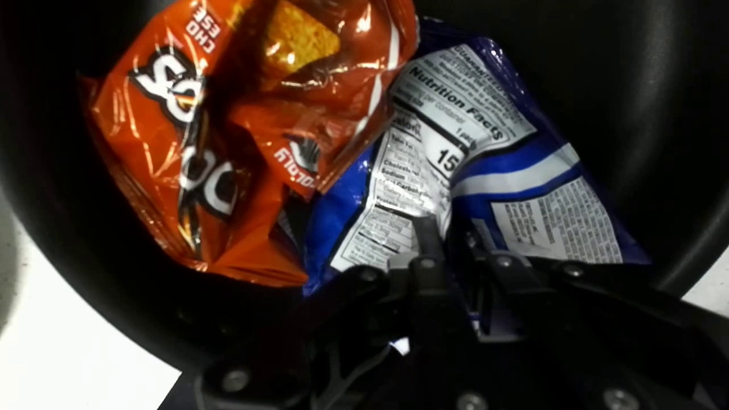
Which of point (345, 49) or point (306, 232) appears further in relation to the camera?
point (306, 232)

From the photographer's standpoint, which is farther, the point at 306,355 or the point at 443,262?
the point at 443,262

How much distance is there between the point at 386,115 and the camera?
0.151m

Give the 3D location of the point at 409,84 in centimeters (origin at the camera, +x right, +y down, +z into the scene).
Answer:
(1.6, -4.4, 15.8)

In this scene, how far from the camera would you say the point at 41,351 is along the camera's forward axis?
0.233m

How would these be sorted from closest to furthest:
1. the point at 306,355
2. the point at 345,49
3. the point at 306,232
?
the point at 306,355 < the point at 345,49 < the point at 306,232

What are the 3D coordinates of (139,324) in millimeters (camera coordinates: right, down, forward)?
(-90, 49, 163)

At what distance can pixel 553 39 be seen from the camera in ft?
0.603

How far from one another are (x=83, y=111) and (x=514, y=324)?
0.169 meters

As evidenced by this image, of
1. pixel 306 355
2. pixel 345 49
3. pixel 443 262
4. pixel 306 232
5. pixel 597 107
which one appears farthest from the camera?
pixel 597 107

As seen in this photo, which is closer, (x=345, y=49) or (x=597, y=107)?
(x=345, y=49)

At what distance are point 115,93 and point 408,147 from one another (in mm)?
111

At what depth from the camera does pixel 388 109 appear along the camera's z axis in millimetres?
152

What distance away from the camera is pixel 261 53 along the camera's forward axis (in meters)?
0.145

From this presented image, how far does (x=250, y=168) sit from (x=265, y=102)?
0.085 ft

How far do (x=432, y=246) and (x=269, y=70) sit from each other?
8.4 centimetres

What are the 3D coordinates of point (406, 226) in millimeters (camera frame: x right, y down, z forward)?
(14, 10, 157)

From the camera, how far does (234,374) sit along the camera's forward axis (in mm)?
84

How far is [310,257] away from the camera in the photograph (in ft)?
0.554

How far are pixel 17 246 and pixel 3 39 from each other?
12.7 cm

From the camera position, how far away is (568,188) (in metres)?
0.157

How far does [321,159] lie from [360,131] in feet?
0.054

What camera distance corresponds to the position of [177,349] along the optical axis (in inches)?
6.66
